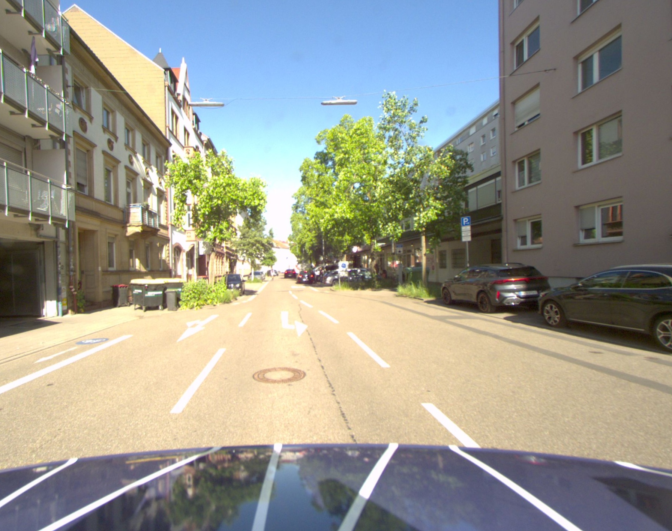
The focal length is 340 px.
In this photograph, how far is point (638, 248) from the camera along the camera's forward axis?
12279mm

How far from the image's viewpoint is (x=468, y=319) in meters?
11.6

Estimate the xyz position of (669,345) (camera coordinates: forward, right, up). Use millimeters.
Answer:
(6920, 5578, -1383)

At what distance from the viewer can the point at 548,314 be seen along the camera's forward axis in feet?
31.8

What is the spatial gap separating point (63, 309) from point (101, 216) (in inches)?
192

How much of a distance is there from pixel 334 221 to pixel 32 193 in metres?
18.7

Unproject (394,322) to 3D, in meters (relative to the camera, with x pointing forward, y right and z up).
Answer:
(10.81, 1.63, -1.75)

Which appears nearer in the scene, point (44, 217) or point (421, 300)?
point (44, 217)

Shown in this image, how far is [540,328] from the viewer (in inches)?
393

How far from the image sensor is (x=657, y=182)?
11708 millimetres

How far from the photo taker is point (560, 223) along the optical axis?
15130 millimetres

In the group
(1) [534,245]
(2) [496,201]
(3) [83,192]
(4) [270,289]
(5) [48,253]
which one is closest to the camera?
(5) [48,253]

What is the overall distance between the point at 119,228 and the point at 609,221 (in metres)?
21.3

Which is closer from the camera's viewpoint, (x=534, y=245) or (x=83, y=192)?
(x=83, y=192)

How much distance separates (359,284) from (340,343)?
17870 mm

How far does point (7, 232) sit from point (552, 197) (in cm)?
1959

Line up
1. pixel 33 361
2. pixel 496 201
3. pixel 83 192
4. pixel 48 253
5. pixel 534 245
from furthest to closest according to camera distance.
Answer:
pixel 496 201, pixel 534 245, pixel 83 192, pixel 48 253, pixel 33 361

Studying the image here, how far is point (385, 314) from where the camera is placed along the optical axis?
12.7m

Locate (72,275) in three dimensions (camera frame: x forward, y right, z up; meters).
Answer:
(11.52, -10.15, -0.35)

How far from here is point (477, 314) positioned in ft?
42.0

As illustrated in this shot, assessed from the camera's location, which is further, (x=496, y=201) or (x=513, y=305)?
(x=496, y=201)

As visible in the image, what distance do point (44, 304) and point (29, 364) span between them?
6.27m

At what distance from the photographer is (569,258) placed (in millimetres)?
14799
